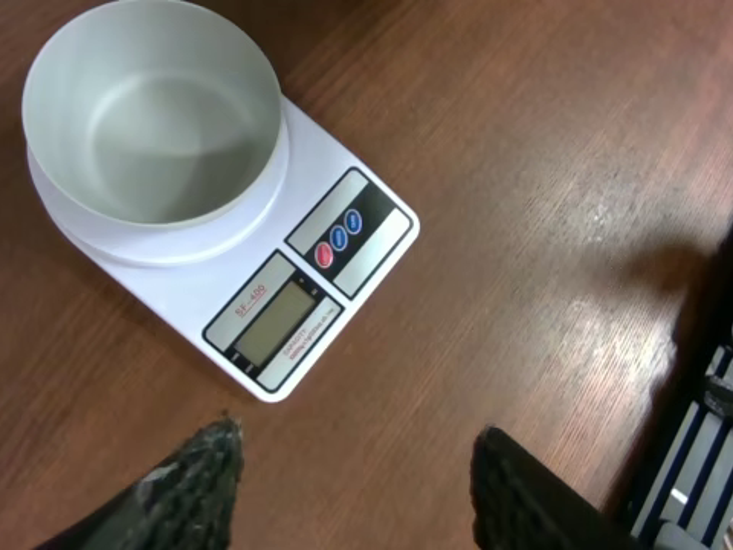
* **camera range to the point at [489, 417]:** 0.33 m
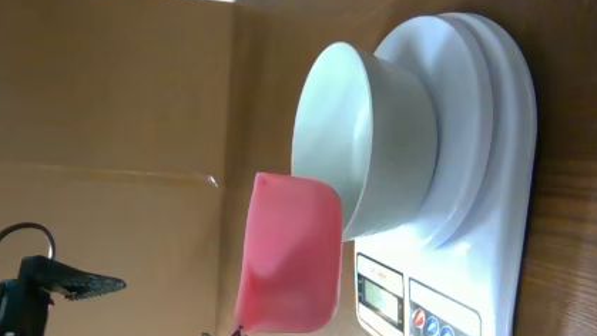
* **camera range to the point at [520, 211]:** 0.24 m
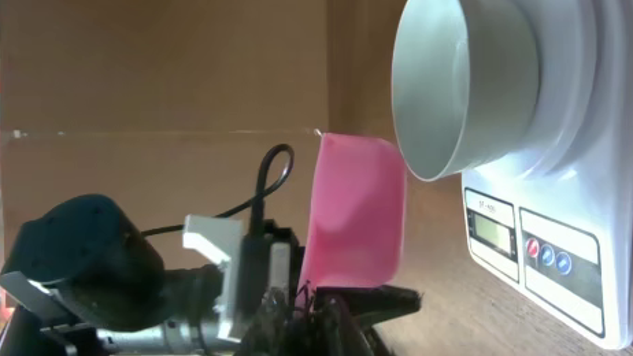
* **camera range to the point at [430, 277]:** 0.50 m
